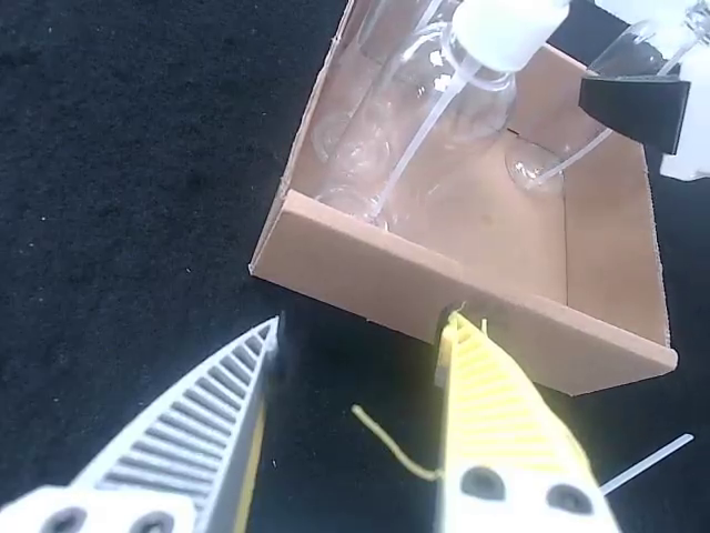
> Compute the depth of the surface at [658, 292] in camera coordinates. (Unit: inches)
About 8.1 in.
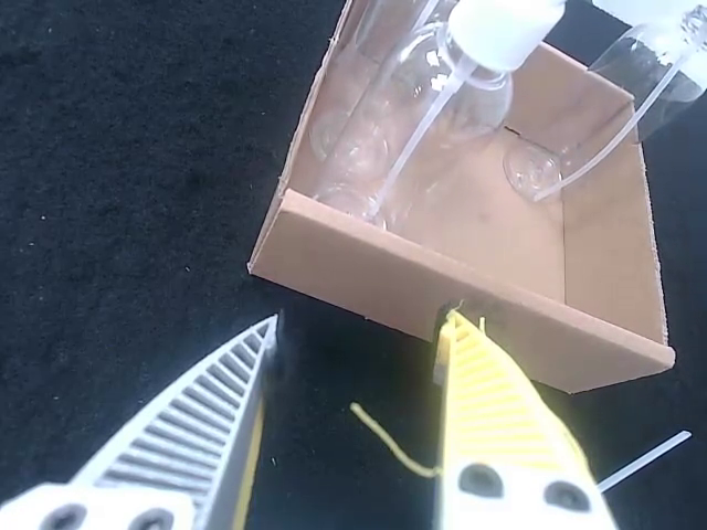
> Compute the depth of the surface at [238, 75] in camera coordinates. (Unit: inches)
About 9.1 in.
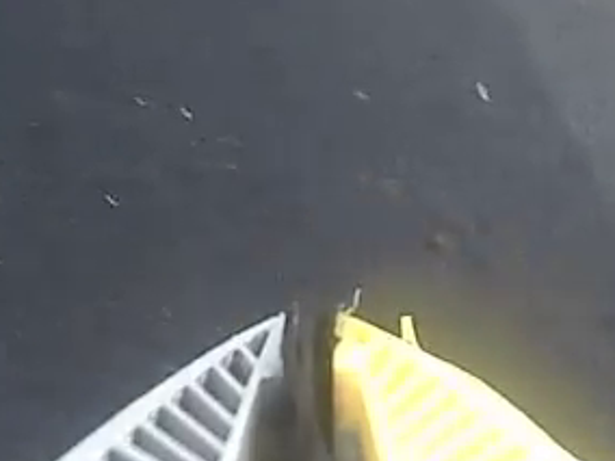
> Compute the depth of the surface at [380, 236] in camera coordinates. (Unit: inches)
About 10.6 in.
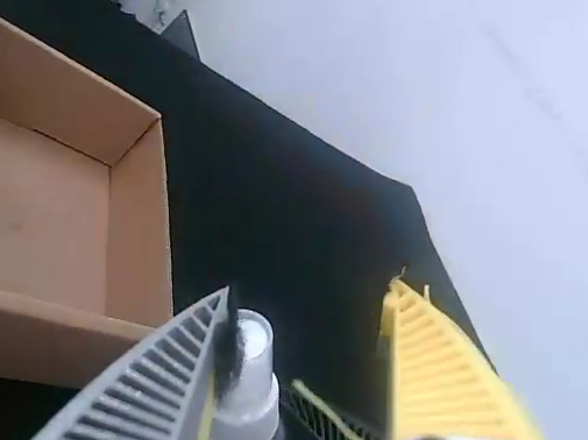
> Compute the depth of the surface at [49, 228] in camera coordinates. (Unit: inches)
About 11.1 in.
